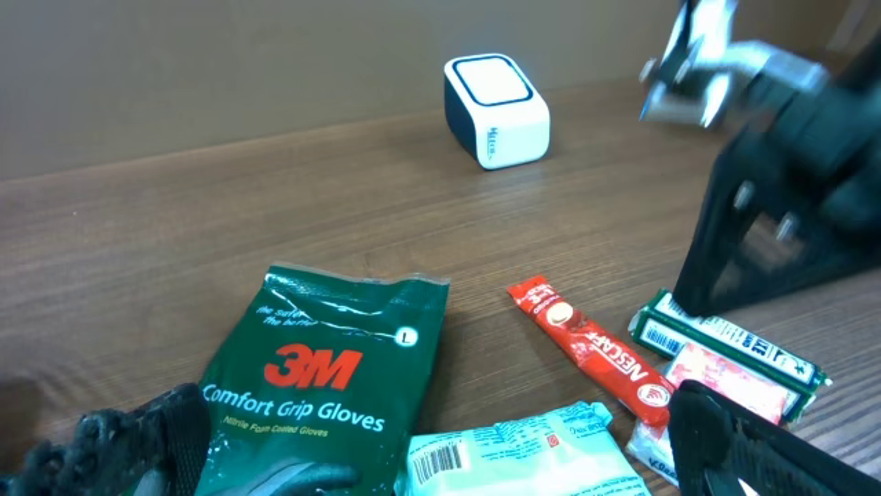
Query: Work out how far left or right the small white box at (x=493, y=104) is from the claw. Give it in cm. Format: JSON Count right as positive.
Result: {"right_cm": 5.3}
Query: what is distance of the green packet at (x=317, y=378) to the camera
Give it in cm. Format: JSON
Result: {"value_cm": 25.6}
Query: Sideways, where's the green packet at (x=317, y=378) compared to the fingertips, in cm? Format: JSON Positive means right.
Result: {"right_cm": -7.1}
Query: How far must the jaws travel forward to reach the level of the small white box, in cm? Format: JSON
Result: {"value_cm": 41.5}
